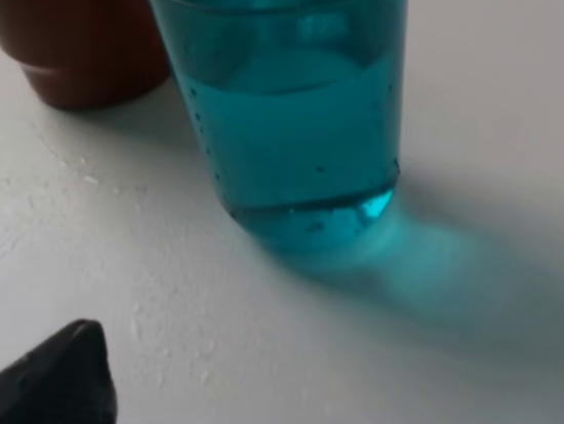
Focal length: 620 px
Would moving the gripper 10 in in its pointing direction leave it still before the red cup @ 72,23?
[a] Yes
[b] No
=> [b] No
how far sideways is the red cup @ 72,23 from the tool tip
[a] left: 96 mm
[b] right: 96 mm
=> [a] left: 96 mm
